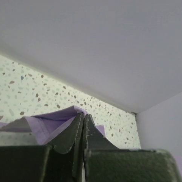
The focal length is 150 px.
How far does the camera sit from the spot at <151, 134>, in cm? 98.9
Give me the range from the camera to the spot at <155, 92>. [cm] 93.7
Estimate the camera's range to the spot at <99, 89>. [cm] 91.3
Tell me the distance between the spot at <128, 13> and the spot at <151, 134>. [cm] 77.7
I want the one farther from the camera, the spot at <19, 103> or the spot at <124, 62>. spot at <124, 62>
